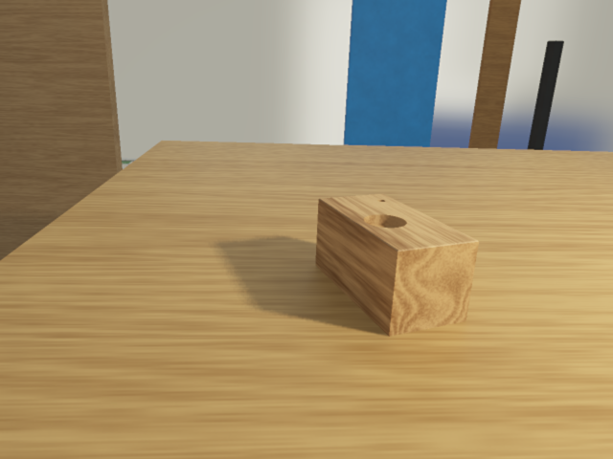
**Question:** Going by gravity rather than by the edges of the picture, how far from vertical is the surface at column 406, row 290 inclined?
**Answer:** around 0 deg

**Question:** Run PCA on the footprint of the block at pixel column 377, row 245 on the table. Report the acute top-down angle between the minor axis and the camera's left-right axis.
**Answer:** around 23 deg

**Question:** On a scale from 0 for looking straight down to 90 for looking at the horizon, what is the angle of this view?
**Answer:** around 71 deg

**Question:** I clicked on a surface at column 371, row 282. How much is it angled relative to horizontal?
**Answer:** around 90 deg

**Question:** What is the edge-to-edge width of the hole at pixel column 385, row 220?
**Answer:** around 2.3 cm

